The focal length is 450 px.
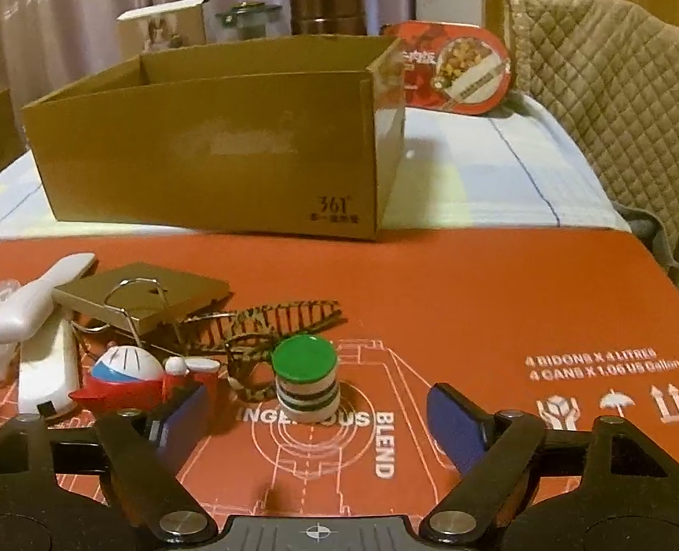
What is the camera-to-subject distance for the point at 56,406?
8.24 inches

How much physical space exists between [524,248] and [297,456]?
0.234 m

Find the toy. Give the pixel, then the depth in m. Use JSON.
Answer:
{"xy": [135, 378], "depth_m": 0.188}

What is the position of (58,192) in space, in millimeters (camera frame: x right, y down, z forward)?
(-276, -83, 388)

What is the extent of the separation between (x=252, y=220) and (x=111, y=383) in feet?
0.662

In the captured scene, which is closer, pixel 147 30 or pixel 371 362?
pixel 371 362

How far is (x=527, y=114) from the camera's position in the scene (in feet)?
1.898

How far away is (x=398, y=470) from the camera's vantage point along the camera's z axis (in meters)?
0.192

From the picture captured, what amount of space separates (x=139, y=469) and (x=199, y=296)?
212mm

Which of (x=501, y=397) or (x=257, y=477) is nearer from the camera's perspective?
(x=257, y=477)

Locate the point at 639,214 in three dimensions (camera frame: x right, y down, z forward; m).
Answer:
(0.533, -0.109, 0.686)

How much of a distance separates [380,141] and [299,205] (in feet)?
0.253

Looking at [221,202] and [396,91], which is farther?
[396,91]

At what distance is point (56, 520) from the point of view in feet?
0.162

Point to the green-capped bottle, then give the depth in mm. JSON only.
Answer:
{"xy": [305, 378], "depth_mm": 200}

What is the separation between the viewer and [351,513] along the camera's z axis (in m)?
0.175

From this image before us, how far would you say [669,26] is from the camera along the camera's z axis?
0.557 m

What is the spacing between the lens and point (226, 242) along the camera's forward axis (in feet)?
1.182

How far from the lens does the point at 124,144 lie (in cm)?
33.8
